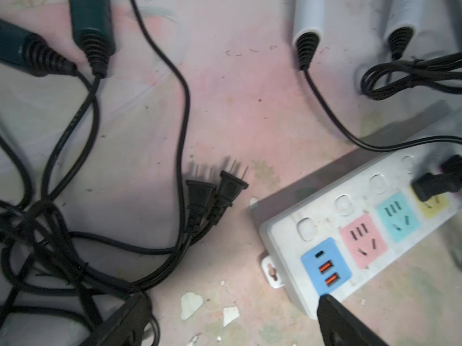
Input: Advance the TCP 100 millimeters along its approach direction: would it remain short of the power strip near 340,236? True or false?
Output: False.
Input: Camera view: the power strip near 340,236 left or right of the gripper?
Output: Right.
